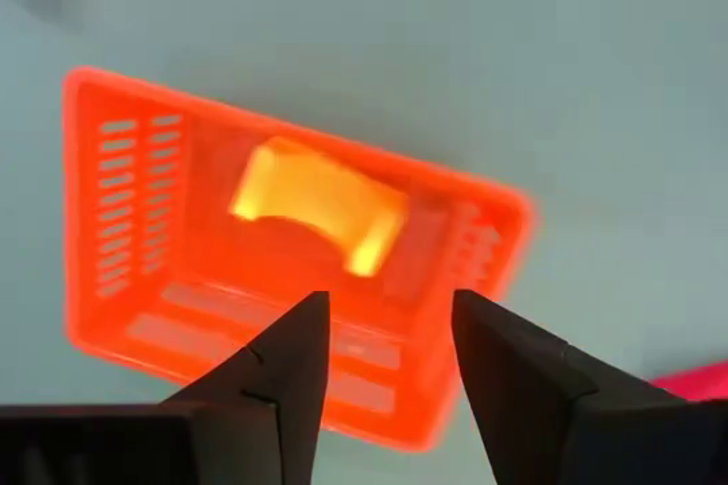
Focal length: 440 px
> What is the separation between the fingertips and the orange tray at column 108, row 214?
13.0 cm
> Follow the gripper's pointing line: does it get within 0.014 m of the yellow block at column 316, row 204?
No
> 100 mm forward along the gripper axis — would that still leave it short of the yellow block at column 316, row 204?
No
